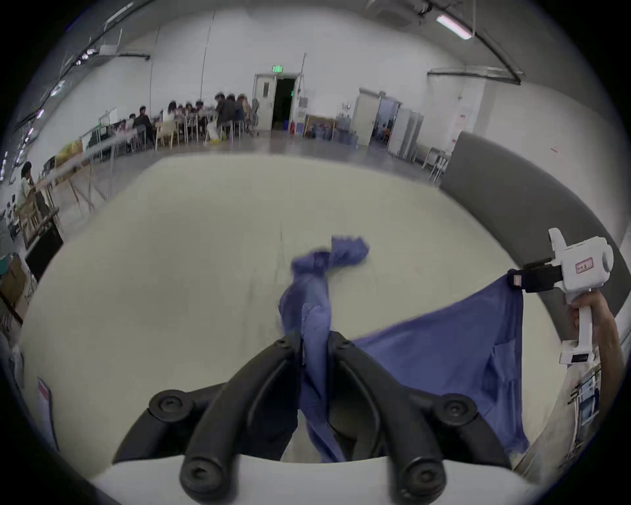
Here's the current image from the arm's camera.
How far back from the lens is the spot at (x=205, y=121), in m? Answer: 3.45 m.
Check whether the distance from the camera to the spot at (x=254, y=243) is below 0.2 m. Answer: No.
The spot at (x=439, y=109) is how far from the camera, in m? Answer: 4.91 m.
